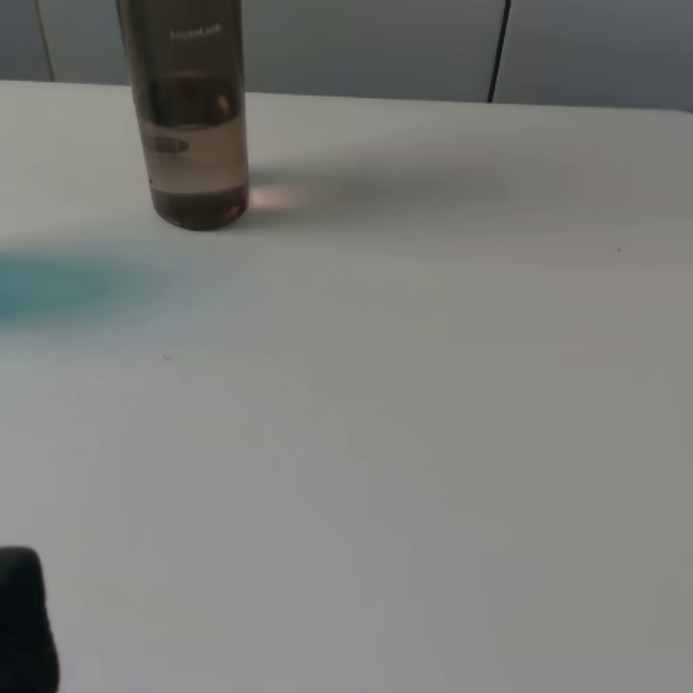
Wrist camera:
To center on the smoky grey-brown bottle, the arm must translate left.
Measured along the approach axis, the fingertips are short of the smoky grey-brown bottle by 42 centimetres.
